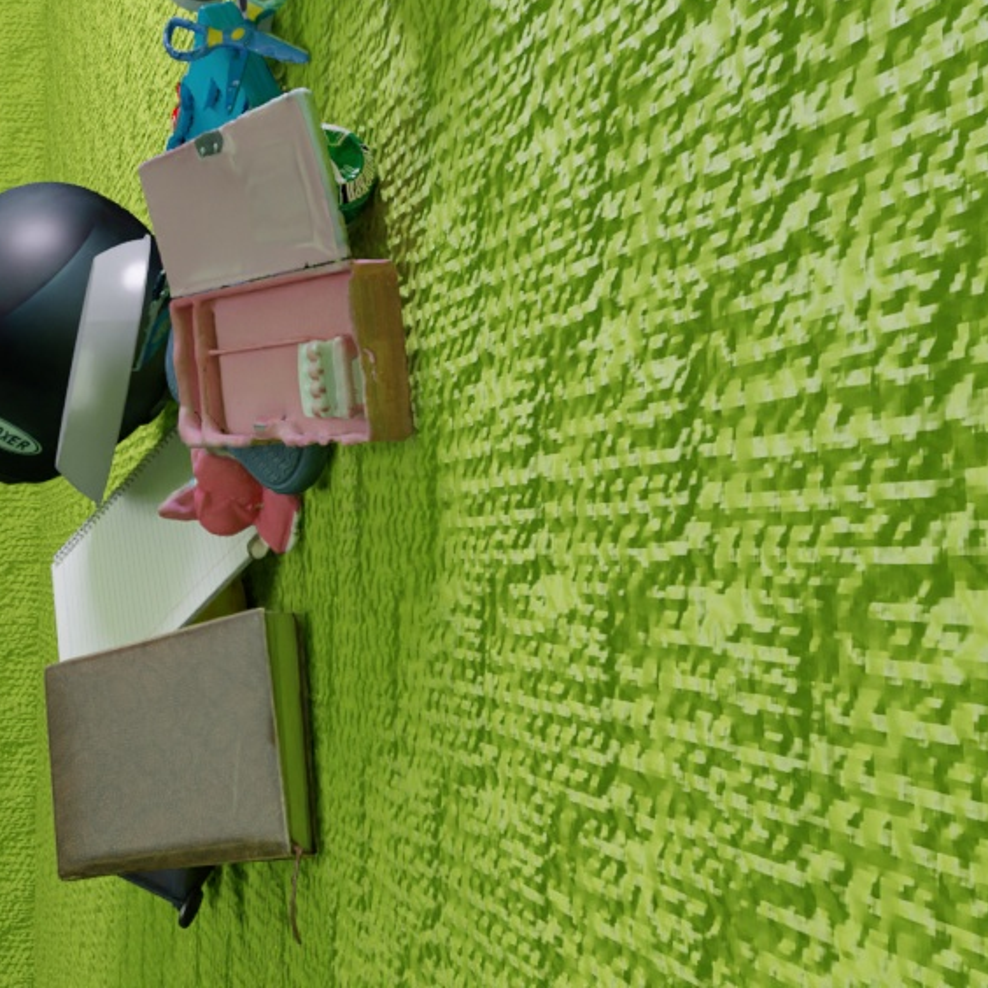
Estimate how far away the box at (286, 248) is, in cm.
85.8
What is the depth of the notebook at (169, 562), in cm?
113.5
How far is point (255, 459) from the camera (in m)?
0.97
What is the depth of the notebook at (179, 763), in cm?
99.6
